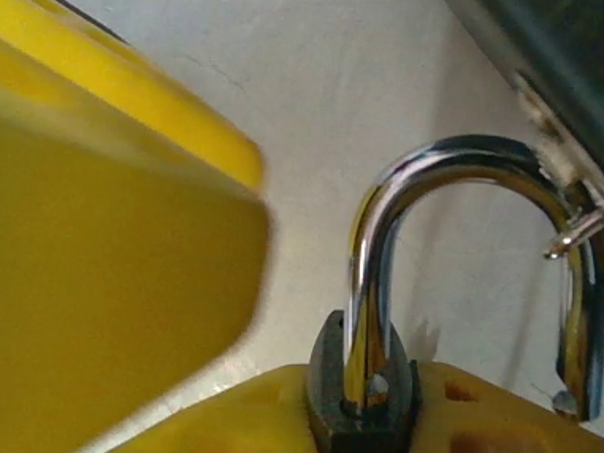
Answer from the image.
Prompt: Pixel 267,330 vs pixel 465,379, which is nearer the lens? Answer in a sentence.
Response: That's pixel 465,379.

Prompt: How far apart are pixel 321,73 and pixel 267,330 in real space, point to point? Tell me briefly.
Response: About 5 cm.

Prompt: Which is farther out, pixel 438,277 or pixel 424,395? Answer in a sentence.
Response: Pixel 438,277, it's more distant.

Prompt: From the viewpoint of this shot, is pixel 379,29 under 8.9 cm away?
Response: nope

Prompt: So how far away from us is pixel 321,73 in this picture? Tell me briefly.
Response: About 12 cm from the camera.

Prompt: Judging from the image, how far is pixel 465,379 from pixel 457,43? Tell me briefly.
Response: Just about 6 cm.

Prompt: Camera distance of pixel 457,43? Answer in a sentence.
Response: It's 11 cm away.

